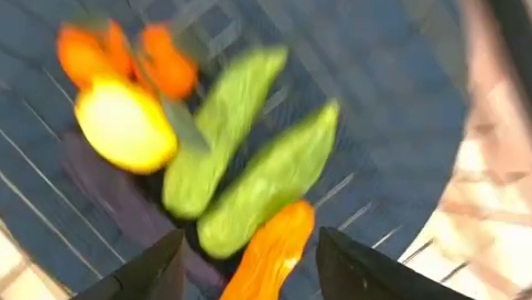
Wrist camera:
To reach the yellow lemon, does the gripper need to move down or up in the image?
up

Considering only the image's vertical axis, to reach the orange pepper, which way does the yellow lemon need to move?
down

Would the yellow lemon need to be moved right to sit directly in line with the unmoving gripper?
yes

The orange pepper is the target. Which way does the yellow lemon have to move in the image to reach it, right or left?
right

